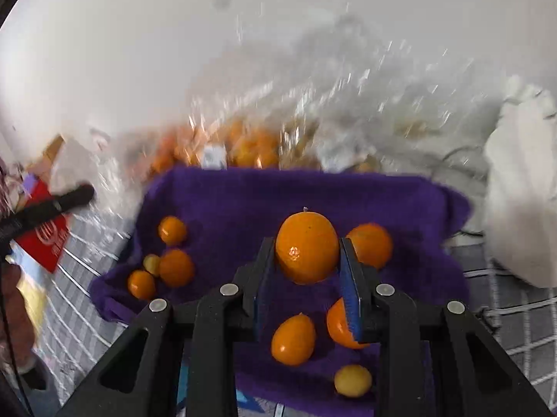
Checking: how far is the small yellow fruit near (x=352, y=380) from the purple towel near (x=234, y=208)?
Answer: 21.9 centimeters
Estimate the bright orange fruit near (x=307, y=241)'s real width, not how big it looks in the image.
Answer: 2.9 centimeters
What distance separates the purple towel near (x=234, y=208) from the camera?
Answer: 27.1 centimeters
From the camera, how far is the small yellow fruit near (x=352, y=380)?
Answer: 11.4 centimeters
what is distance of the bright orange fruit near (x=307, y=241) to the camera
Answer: 10.4 centimeters
